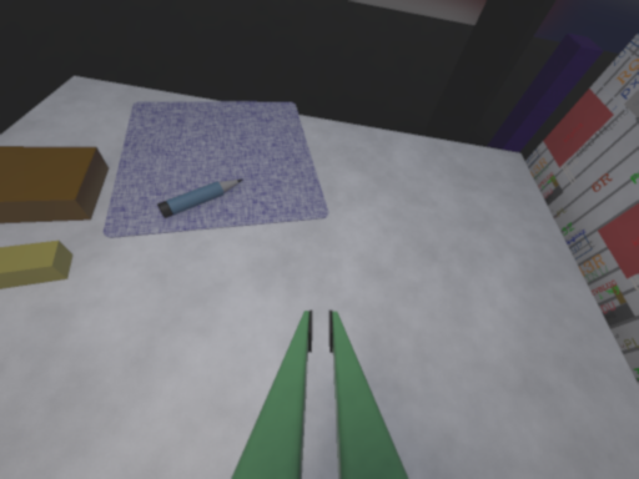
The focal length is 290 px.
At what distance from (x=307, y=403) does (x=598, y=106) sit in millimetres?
547

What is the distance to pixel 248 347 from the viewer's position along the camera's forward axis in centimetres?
26.6

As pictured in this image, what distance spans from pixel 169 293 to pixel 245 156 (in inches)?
8.53

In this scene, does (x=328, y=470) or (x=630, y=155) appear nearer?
(x=328, y=470)

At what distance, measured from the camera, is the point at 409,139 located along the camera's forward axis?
1.625 feet

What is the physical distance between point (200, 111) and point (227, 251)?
0.269 metres

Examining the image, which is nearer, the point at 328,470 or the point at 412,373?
the point at 328,470

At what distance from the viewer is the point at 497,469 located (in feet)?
0.777

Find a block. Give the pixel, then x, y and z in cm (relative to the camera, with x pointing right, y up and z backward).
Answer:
(34,263), at (-25.4, -2.2, -25.9)

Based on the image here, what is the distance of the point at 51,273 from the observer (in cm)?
26.8

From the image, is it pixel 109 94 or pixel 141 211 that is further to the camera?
pixel 109 94

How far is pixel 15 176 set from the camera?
0.301m

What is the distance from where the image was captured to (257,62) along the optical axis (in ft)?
8.134

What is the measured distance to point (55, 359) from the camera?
24.1 cm

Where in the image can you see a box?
(50, 182)

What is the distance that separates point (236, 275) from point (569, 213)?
0.482 meters

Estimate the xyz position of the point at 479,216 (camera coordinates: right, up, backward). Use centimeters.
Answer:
(22.4, 3.2, -40.7)

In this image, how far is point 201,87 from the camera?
2.147 m

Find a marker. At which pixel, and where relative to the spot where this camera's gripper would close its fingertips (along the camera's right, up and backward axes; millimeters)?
[195,197], offset (-144, 88, -192)

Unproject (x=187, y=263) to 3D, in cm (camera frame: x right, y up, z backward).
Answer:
(-13.8, -2.6, -30.7)
